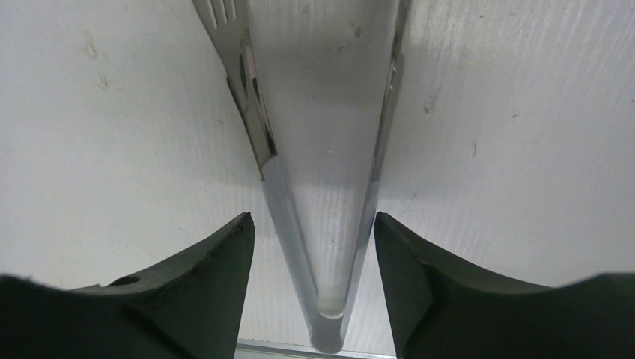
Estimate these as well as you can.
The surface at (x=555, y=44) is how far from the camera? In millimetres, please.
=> 119 mm
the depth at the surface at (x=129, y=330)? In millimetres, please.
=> 53 mm
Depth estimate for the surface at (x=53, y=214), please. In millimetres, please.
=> 193 mm
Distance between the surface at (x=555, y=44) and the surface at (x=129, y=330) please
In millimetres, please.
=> 156 mm
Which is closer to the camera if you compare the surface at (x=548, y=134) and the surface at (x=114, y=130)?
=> the surface at (x=548, y=134)
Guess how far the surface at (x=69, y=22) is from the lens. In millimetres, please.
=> 134 mm
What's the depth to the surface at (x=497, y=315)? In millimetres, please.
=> 50 mm
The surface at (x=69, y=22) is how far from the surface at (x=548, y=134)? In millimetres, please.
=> 207 mm
